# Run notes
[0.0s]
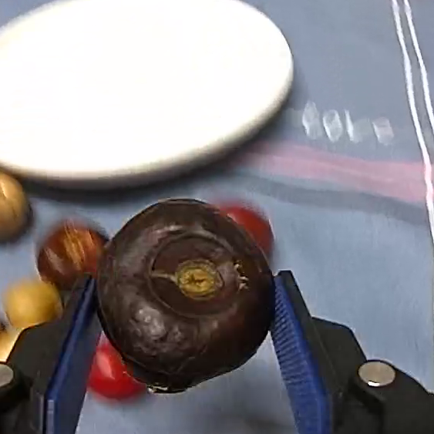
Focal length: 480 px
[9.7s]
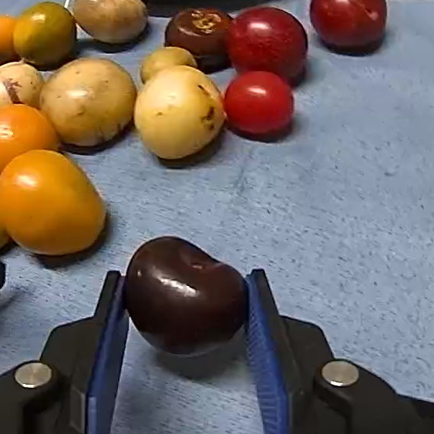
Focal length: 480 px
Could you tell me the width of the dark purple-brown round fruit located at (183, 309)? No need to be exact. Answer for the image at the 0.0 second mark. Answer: About 0.04m.
